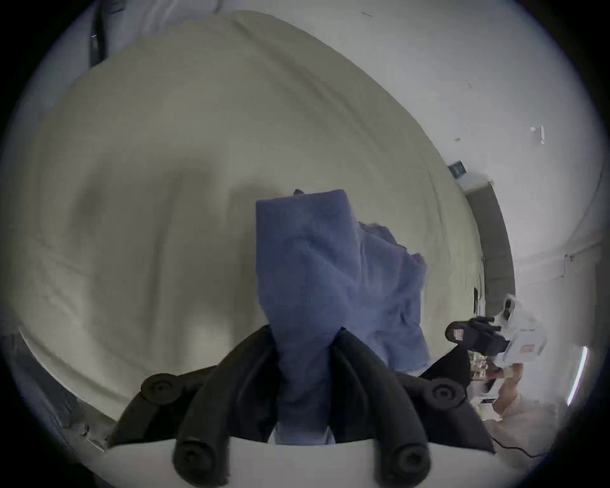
(1) Could you check which is nearer to the camera, pixel <344, 109> or pixel <216, 392>?
Solution: pixel <216, 392>
(2) What depth would a depth sensor at the camera report for pixel <326, 91>?
Solution: 10.0 inches
(3) Looking at this photo, is pixel <312, 123> farther from the camera than pixel <263, 172>?
Solution: yes
